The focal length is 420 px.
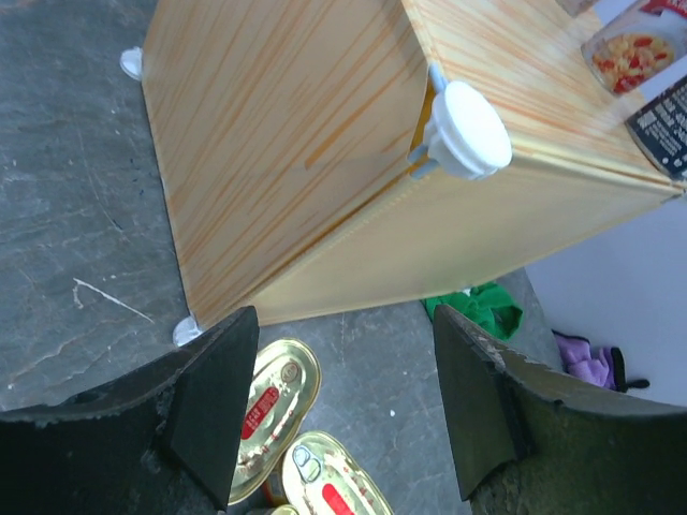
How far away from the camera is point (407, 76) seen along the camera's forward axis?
170mm

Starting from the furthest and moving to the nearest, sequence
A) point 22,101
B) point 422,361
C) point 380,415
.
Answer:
1. point 422,361
2. point 380,415
3. point 22,101

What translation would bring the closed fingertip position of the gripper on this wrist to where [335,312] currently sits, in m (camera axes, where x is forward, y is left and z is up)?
(0.332, 0.015, -0.045)

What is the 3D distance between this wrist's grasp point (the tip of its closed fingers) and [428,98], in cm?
8.8

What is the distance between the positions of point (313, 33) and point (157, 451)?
20.7cm

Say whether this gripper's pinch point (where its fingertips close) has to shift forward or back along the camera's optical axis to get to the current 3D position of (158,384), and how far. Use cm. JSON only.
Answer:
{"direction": "back", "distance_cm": 7.0}

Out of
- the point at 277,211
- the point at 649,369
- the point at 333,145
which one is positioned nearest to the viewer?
the point at 333,145

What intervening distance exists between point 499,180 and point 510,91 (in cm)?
4.7

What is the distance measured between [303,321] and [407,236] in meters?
0.225

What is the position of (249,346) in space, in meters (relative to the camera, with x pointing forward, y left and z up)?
(0.134, 0.032, -0.029)

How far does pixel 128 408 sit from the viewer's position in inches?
2.46

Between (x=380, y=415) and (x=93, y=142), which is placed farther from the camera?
(x=380, y=415)

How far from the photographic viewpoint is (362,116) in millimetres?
191

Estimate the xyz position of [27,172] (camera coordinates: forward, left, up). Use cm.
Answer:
(34.1, 26.6, 7.0)

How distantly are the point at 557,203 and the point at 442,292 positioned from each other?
12.18 inches

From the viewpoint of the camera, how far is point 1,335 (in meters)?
0.289

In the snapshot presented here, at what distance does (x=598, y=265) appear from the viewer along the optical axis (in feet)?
2.520

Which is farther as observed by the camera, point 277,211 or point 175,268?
point 175,268

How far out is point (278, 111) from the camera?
24.4 centimetres

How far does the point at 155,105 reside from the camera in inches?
16.35

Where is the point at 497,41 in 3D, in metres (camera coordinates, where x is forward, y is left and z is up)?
(0.235, -0.083, 0.122)

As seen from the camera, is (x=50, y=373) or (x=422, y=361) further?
(x=422, y=361)

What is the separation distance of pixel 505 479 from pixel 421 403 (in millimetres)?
454

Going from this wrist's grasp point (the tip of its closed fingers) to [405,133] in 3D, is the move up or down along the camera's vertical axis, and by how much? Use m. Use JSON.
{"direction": "up", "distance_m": 0.070}

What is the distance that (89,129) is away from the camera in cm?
38.9

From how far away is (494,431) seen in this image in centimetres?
8.6

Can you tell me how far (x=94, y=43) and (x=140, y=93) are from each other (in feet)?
0.215
